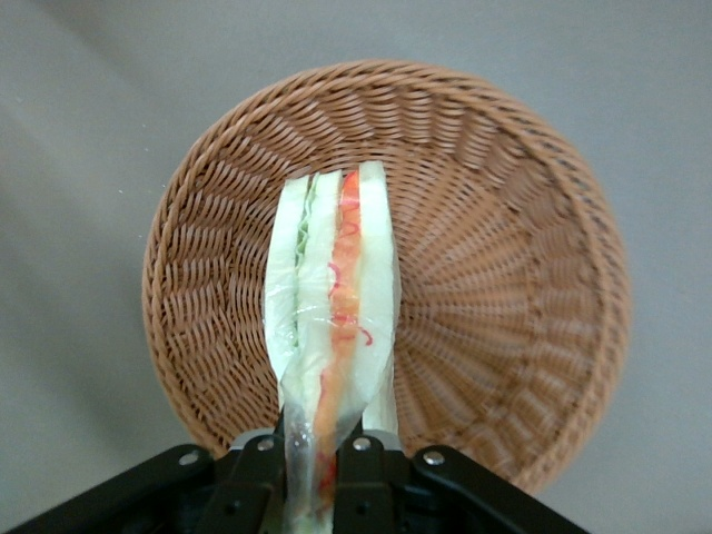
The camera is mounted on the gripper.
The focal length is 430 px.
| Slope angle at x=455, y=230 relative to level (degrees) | 1 deg |
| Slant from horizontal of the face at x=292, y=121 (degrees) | 61 deg |
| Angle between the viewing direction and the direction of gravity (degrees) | 11 deg |
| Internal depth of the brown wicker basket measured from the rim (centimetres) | 4.6 cm |
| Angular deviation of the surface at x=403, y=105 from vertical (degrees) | 28 deg |
